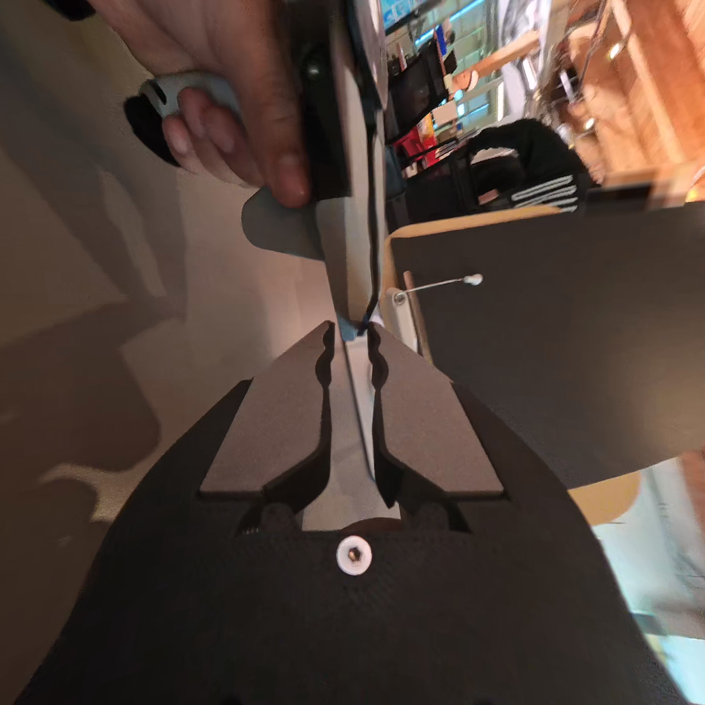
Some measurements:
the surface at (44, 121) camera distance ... 5.3 inches.
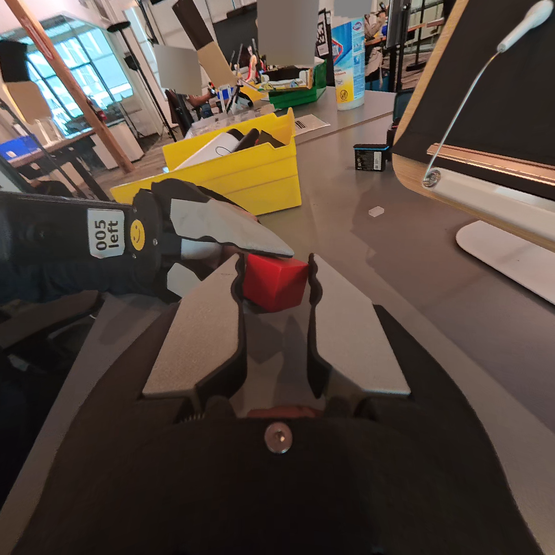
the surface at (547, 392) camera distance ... 5.5 inches.
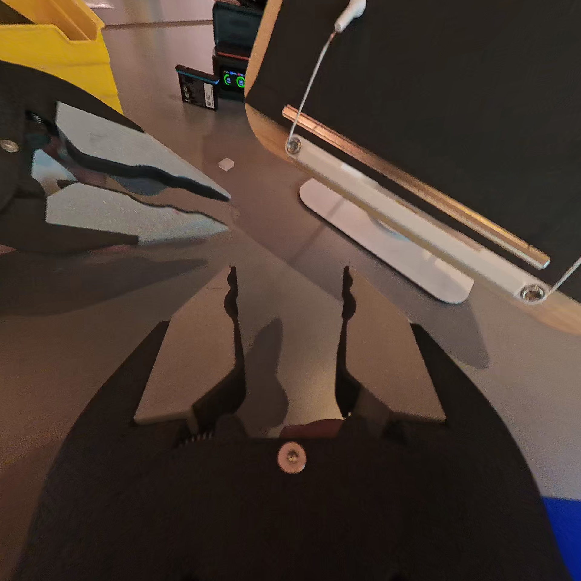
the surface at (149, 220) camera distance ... 6.0 inches.
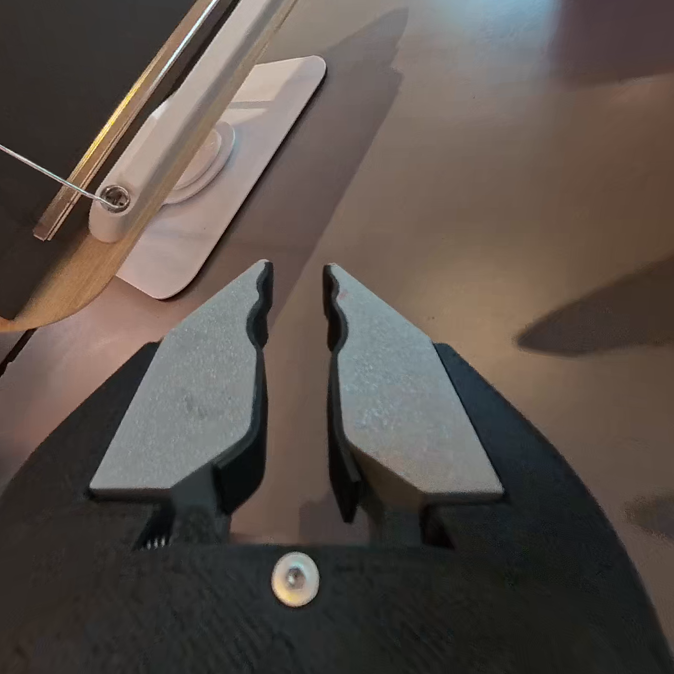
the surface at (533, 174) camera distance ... 7.0 inches.
